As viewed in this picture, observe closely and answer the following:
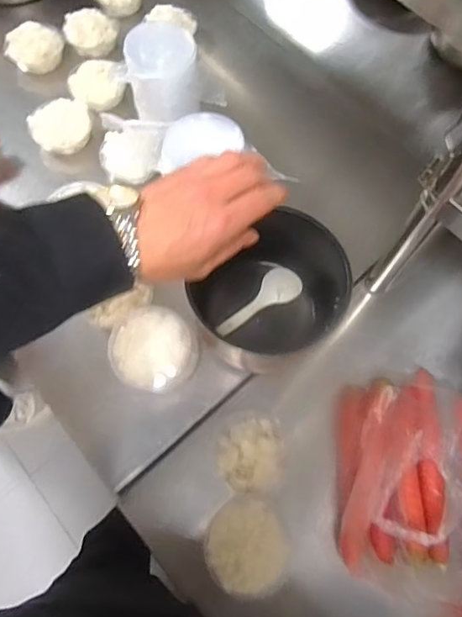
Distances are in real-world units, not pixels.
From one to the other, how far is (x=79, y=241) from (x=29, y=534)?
133.5cm

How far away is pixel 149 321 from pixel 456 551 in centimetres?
52.1

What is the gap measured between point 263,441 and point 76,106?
67.6cm

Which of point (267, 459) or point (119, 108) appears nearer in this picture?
point (267, 459)

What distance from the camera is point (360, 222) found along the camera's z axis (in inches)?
43.75

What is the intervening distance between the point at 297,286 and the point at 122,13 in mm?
708

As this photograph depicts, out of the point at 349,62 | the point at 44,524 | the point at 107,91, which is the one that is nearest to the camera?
the point at 107,91

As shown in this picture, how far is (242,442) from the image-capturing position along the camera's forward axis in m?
0.71

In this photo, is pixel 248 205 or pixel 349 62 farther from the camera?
pixel 349 62

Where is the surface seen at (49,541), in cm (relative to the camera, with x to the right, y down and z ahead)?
(-48.8, 62.4, 142.6)

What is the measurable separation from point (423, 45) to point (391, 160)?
304mm

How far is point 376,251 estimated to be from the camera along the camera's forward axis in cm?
108.1

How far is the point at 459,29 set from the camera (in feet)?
3.27

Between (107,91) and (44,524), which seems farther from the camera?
(44,524)

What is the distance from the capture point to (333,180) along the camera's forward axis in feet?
3.70

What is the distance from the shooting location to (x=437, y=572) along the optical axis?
0.67 metres

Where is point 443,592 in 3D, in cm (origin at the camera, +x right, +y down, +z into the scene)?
(26.7, 35.3, 65.1)

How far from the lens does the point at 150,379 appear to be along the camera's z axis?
2.343ft

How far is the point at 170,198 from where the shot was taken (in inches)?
14.22

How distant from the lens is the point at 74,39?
38.75 inches

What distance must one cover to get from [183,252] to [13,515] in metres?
1.33

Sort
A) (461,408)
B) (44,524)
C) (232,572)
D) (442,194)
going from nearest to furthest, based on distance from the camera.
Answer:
(442,194) < (232,572) < (461,408) < (44,524)

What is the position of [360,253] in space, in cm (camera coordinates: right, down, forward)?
(29.5, -12.6, 110.8)
